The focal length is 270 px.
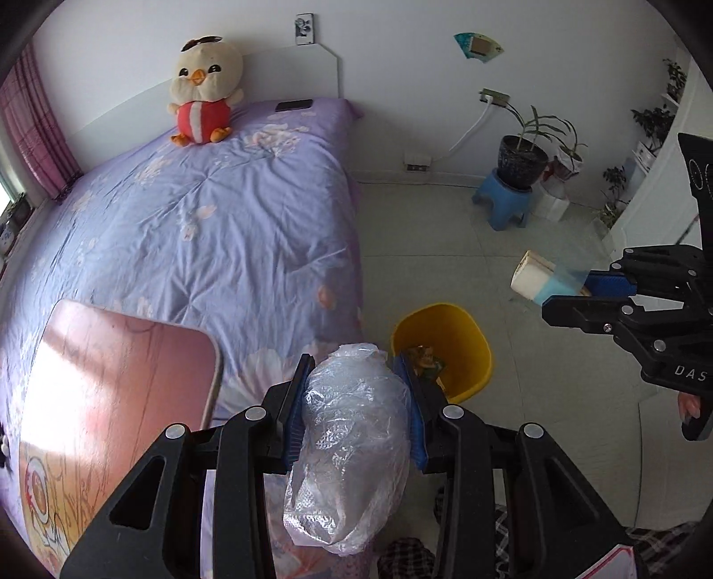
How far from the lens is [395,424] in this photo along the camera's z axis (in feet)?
0.25

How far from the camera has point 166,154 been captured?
2.948 ft

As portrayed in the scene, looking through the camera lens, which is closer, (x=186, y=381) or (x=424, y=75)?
(x=186, y=381)

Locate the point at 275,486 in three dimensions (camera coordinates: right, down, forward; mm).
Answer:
(-118, 287, 319)

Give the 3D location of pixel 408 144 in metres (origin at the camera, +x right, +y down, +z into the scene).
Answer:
(0.273, -0.754, 1.229)

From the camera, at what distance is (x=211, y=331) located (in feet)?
1.53

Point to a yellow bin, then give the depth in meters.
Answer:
(446,352), 0.719 meters

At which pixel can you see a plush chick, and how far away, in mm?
(203, 89), 692 mm

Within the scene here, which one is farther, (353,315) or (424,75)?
(424,75)

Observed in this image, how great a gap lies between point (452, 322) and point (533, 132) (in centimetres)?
98.7

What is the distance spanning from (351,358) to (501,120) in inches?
59.56

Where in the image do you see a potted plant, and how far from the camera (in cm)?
(524, 152), 96.8 cm

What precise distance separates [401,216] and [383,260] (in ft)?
0.97

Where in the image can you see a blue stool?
(506, 203)

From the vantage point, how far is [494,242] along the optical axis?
3.966 feet

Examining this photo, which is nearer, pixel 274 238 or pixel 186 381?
pixel 186 381

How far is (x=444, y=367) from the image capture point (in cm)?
72.6

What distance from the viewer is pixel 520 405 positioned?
0.81m

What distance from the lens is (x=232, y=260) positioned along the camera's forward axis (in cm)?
54.9

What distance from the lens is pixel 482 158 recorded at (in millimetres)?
1275

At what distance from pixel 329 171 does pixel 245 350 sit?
1.644 ft

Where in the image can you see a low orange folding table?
(116, 383)

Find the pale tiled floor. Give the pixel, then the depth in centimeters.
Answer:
(446, 258), 115.4 centimeters
